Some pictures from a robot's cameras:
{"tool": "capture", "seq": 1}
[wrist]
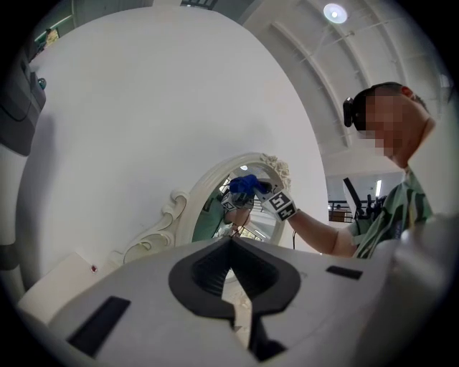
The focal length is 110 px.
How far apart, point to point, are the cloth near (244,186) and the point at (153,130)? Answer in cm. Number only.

37.4

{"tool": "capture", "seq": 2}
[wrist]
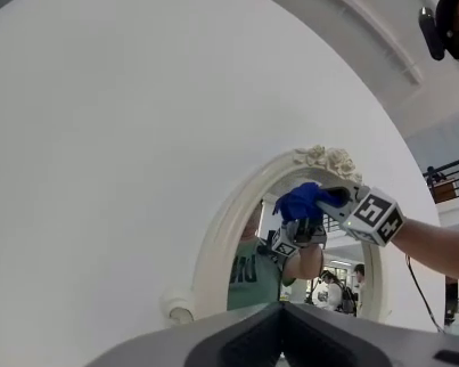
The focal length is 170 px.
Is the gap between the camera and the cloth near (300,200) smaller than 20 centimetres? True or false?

False

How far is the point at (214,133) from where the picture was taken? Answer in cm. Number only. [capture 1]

38.6

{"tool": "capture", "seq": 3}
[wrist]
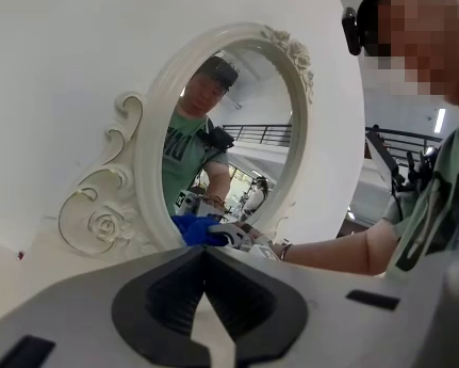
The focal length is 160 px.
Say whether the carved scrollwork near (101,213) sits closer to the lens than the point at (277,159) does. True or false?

True

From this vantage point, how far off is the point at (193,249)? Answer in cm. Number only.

10.1

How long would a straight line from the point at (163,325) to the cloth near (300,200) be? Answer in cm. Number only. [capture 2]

35.2

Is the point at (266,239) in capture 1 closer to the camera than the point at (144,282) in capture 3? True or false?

False

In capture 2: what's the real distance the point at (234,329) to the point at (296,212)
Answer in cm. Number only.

33.1

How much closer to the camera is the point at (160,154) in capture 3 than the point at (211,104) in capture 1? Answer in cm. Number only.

12.6

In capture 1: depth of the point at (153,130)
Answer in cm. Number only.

28.4

